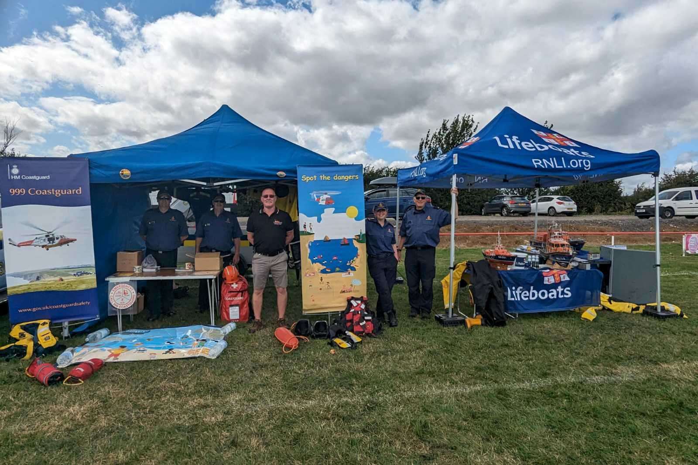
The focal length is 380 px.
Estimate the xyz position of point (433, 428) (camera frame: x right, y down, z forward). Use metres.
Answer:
(0.57, 1.32, 2.57)

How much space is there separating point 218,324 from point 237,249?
1.08 metres

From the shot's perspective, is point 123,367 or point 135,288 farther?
point 135,288

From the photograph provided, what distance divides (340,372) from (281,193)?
4135mm

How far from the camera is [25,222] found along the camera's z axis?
4.11 meters

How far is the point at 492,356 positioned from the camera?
12.4 ft

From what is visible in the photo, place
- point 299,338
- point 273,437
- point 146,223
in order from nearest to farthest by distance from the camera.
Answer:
point 273,437 → point 299,338 → point 146,223

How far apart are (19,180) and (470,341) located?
517cm

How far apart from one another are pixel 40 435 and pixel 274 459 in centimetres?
161

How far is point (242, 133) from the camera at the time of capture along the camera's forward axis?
5715mm

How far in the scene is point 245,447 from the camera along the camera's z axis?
94.3 inches

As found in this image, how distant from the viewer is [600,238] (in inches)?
578

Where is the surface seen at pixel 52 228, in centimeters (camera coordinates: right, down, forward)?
(-328, -5, 421)

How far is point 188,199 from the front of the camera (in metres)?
7.16

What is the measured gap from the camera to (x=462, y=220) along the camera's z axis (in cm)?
1719

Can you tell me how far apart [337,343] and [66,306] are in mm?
3077

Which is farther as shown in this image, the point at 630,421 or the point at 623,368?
the point at 623,368

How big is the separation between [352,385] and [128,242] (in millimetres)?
4284

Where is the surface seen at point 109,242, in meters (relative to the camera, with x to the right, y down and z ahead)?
(-3.20, 0.13, 5.09)

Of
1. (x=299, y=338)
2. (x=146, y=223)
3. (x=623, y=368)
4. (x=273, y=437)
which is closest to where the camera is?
(x=273, y=437)

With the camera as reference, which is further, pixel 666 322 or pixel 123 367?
pixel 666 322

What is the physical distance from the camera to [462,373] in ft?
11.1

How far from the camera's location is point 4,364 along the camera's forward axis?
357cm
